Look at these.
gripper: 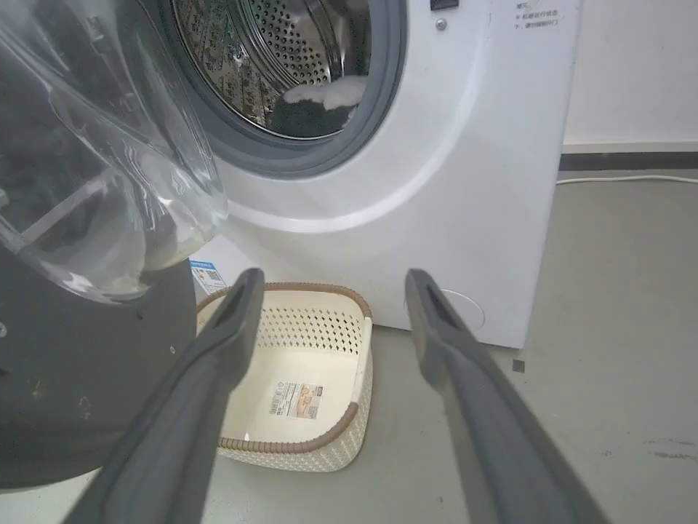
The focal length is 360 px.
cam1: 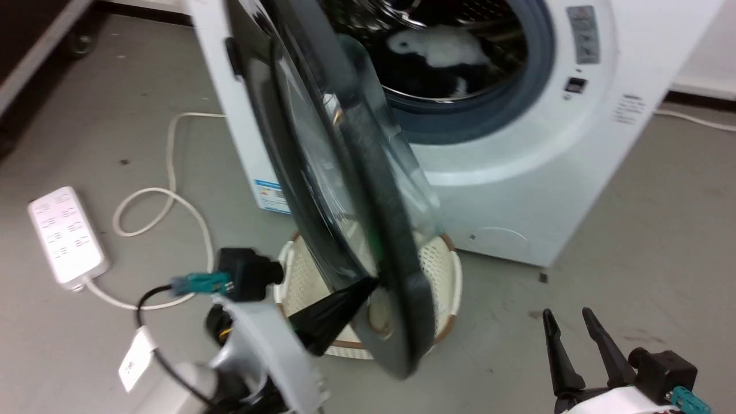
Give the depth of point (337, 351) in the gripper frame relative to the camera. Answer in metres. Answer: 0.63 metres
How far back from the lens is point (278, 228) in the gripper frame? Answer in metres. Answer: 0.56 metres
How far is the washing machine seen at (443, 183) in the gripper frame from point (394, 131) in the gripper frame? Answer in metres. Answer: 0.08 metres
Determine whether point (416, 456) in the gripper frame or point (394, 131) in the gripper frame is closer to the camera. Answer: Point (394, 131) in the gripper frame
